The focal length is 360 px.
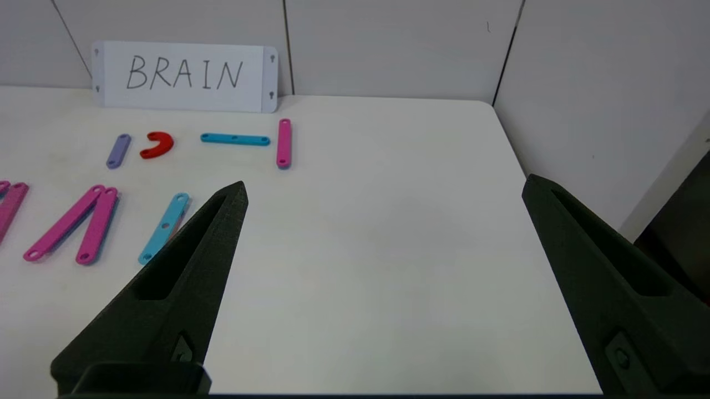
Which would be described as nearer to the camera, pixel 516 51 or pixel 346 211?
pixel 346 211

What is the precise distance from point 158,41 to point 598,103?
704 mm

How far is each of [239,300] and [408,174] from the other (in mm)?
296

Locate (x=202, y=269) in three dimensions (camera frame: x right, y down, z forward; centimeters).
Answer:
(-3.9, 1.6, 9.1)

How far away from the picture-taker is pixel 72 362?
6.6 cm

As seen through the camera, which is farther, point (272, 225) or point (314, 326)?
point (272, 225)

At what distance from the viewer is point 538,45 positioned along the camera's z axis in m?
0.554

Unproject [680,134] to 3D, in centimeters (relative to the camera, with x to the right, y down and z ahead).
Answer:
(29.2, -6.3, 32.4)

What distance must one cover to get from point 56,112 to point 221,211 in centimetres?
76.3

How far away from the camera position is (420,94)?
710 mm

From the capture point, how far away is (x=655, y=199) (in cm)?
36.6

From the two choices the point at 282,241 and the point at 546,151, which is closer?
the point at 282,241

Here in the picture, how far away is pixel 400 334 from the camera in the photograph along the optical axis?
358 millimetres

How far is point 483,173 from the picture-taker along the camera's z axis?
1.804 feet

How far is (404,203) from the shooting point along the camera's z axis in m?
0.497

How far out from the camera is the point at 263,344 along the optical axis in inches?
13.75

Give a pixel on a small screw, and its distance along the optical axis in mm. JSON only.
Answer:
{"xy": [620, 357], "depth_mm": 79}

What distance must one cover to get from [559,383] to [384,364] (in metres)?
0.160
